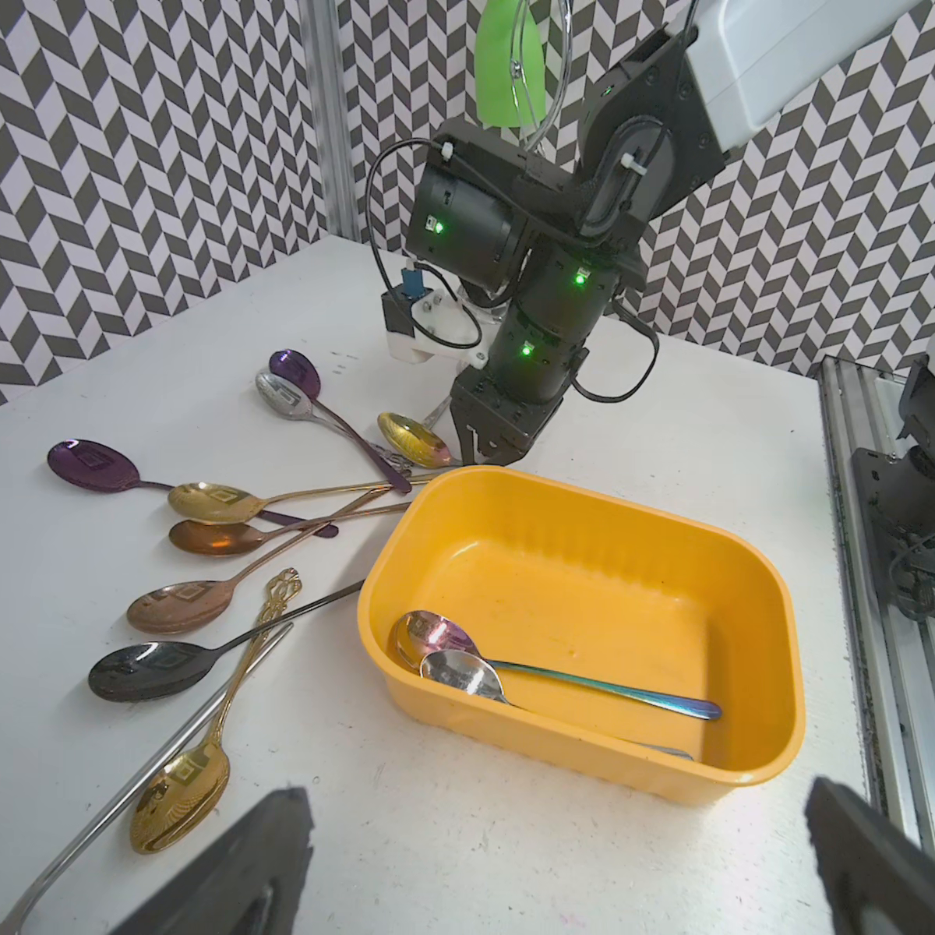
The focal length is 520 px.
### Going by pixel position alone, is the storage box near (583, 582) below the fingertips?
No.

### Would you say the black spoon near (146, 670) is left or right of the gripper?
Left.

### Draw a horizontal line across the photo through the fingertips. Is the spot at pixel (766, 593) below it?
No.

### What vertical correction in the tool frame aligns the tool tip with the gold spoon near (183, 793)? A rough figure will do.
Down by 14 cm.

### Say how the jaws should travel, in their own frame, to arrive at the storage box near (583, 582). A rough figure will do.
Right by 4 cm / down by 14 cm / forward by 26 cm.

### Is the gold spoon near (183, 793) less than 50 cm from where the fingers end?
Yes.

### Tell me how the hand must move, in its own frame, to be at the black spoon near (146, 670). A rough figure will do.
Left by 21 cm / down by 12 cm / forward by 15 cm.

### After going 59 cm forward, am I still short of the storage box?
No.

